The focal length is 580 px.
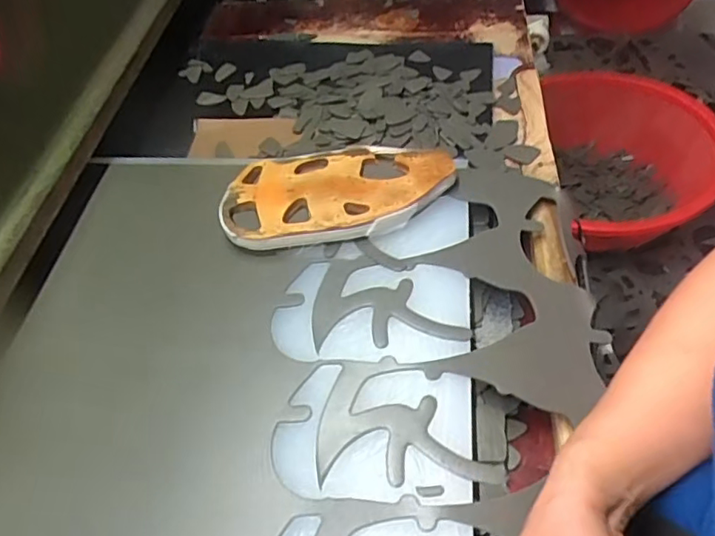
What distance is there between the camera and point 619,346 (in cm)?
94.7

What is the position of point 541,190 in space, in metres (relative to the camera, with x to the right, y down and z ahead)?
(0.178, -0.075, 0.560)

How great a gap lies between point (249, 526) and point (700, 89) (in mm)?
1262

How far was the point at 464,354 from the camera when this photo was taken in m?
0.43

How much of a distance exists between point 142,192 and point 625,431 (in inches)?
18.13

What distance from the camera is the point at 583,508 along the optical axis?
0.30 meters

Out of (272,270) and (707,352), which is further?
(272,270)

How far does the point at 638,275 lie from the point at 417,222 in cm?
57.0

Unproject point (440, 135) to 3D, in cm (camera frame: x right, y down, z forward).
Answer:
(9.4, -14.9, 65.1)

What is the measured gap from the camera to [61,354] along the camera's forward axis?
0.45 m

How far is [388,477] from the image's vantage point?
0.38m

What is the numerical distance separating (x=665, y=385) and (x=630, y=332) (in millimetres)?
662

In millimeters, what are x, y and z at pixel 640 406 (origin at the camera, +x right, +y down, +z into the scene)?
(160, 78, 327)

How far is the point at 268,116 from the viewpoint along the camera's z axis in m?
0.68

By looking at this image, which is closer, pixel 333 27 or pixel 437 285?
pixel 437 285

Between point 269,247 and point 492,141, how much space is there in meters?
0.30

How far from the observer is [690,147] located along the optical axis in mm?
976

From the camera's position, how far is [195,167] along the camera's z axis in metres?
0.57

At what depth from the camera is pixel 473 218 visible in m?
0.55

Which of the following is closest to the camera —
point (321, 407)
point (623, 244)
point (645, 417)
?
point (645, 417)

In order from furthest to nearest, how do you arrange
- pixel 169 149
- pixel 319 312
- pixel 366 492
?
pixel 169 149 → pixel 319 312 → pixel 366 492

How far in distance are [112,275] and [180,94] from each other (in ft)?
0.99

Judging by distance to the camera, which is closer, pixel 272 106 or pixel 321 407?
pixel 321 407
